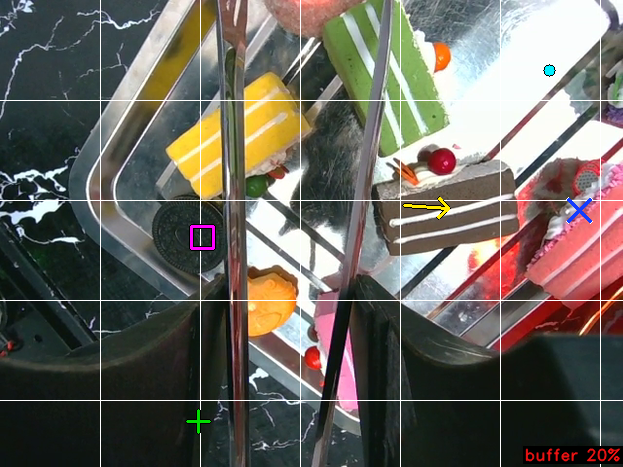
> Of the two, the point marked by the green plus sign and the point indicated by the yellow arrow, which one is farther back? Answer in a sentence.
It's the point indicated by the yellow arrow.
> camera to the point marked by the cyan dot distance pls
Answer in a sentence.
I'd say 18.5 cm.
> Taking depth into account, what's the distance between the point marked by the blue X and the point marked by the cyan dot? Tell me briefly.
Best guess: 7.0 cm.
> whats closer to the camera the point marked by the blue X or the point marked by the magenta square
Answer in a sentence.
Pretty sure it's the point marked by the blue X.
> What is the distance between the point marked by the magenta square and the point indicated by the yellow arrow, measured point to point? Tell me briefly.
Roughly 13.1 cm.
